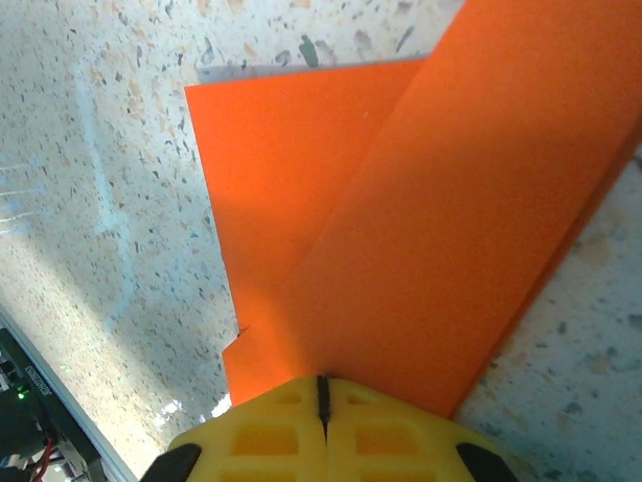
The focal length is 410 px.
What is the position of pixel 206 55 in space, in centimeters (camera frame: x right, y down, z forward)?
(-2.3, -3.8, 8.3)

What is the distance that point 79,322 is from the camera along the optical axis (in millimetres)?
217

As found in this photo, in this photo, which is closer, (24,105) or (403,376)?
(403,376)

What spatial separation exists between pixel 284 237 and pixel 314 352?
0.085ft

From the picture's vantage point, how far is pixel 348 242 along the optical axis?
0.073m

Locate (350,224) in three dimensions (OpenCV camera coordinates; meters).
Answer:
(0.005, -0.003, 0.071)

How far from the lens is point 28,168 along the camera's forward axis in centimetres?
18.7

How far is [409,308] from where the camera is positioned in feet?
0.225

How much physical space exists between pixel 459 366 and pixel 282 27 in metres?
0.063

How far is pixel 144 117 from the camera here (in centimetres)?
10.6

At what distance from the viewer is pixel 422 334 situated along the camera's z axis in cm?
6.9

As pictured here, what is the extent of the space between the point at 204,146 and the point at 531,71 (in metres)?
0.068

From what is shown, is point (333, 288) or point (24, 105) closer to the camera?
point (333, 288)

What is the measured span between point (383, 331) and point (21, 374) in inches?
16.96

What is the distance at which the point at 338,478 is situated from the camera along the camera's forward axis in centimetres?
5.4

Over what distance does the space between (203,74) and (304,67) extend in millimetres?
28

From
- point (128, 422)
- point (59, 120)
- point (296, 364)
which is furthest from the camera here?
point (128, 422)

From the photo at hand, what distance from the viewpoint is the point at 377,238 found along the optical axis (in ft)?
0.224

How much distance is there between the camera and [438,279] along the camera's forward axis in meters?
0.063

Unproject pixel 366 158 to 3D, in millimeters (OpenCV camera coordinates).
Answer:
(7, -13, 65)

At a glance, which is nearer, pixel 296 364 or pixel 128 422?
pixel 296 364

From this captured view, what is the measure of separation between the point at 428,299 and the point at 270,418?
34mm

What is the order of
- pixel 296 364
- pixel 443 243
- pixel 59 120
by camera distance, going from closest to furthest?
pixel 443 243
pixel 296 364
pixel 59 120
